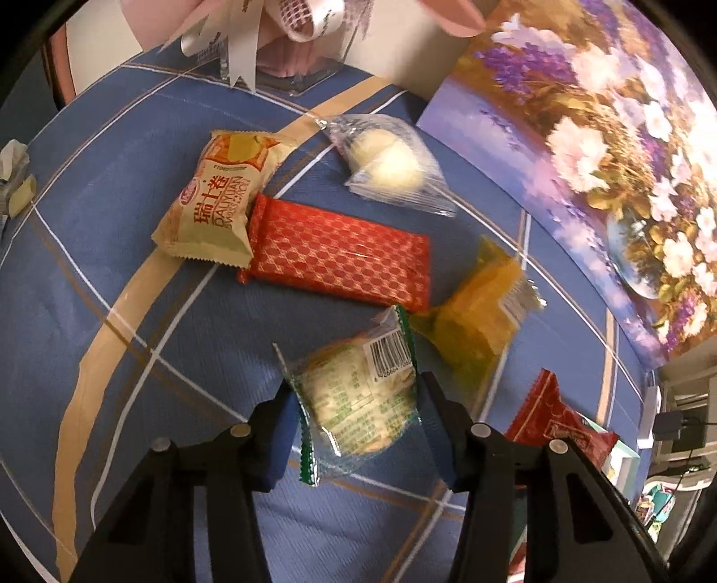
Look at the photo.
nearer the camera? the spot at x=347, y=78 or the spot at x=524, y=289 spot at x=524, y=289
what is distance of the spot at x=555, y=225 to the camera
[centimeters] 24.7
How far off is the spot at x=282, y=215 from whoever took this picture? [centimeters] 15.6
